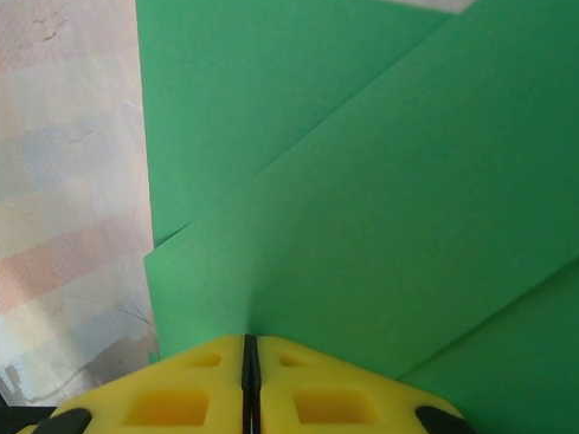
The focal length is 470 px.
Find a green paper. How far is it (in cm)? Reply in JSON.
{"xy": [470, 173], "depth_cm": 5.2}
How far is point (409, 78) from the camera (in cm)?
5.3
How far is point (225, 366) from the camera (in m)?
0.07
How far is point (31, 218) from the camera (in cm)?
18.1
